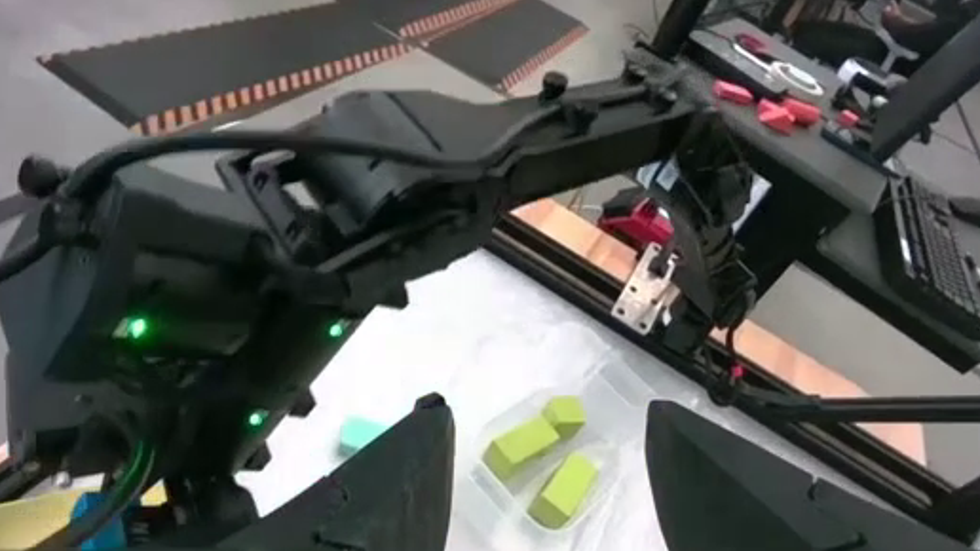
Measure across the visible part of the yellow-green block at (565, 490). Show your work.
Physical span ≈ 6.8 cm
Edges: (542, 522), (589, 460)
Apparent span = √((589 − 542)² + (522 − 460)²) = 78 px
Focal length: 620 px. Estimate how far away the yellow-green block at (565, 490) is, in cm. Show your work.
Depth = focal length × physical span / apparent span = 620 × 6.8 / 78 = 54.1 cm
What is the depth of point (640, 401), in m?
0.668
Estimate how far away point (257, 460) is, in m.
0.312
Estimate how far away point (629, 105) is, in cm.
32.0
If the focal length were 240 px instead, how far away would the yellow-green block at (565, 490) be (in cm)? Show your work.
Depth = focal length × physical span / apparent span = 240 × 6.8 / 78 = 20.9 cm
